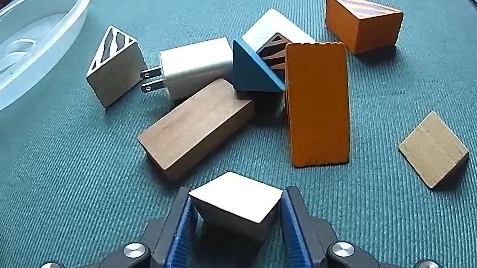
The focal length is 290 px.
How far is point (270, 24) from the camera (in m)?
0.17
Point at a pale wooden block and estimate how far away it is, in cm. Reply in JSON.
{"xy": [238, 203], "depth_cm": 11.0}
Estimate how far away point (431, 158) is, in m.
0.12
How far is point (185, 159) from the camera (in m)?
0.14
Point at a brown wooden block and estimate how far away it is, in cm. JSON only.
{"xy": [433, 150], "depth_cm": 12.1}
